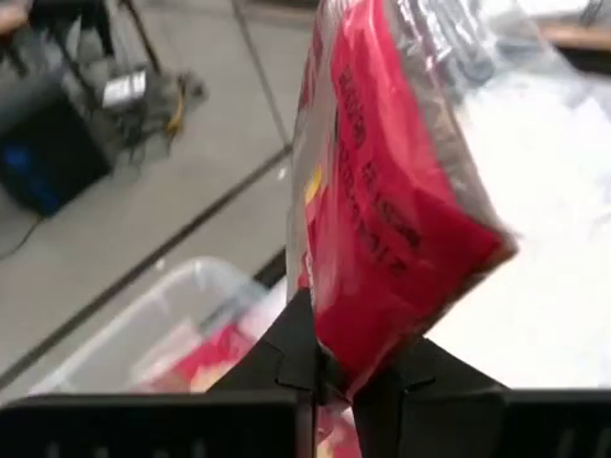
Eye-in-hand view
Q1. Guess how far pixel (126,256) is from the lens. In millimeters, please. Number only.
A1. 2120

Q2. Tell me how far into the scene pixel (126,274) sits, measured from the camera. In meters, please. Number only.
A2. 2.026

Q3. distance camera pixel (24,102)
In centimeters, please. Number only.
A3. 238.5

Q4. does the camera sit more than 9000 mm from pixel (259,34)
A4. No

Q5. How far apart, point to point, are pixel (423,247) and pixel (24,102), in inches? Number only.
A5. 116.8

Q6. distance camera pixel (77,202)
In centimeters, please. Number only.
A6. 255.5

